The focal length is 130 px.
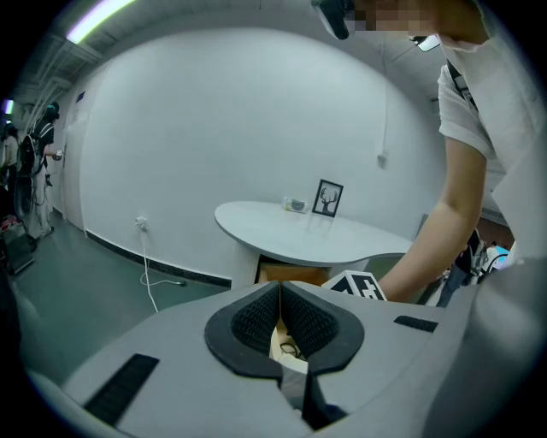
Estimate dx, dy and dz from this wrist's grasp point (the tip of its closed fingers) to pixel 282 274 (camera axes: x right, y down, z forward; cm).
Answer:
(1.1, 12.4, 28.8)

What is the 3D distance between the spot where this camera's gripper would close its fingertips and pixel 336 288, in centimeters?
10.5

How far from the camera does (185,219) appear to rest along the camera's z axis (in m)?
0.800

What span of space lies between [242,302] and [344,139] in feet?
3.403

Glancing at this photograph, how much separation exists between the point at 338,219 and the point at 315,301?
0.768m

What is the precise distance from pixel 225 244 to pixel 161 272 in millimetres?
704

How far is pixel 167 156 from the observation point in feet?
2.199

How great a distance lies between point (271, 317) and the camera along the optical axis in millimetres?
89

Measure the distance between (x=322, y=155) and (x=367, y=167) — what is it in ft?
1.254

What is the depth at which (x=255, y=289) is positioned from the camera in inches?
3.59

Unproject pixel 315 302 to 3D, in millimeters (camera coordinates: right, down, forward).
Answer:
(25, 53, 72)

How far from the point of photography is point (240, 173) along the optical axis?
760 millimetres

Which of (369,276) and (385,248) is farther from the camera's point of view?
(385,248)

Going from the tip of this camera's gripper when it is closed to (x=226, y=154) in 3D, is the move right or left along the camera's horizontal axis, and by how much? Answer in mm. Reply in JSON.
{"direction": "left", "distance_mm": 314}

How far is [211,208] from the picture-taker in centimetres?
79.9

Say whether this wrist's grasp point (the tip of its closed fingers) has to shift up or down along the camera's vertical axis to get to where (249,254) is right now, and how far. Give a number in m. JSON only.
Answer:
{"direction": "down", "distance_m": 0.056}

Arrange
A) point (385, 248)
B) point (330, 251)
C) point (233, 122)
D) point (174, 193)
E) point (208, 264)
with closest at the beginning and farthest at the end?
point (330, 251) < point (385, 248) < point (233, 122) < point (174, 193) < point (208, 264)

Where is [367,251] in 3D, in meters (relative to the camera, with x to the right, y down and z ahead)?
(0.268, 0.093, 0.328)

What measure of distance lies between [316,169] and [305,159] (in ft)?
0.328

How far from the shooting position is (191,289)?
2.759 feet

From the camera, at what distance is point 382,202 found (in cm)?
90.7

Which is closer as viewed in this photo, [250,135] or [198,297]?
[250,135]

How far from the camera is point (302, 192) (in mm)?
829

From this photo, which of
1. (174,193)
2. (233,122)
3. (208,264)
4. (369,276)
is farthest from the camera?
(208,264)

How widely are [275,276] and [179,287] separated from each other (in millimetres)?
945

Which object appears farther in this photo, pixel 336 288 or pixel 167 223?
pixel 167 223

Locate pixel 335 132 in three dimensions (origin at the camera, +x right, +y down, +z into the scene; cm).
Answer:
(40.0, -59.3, 73.6)
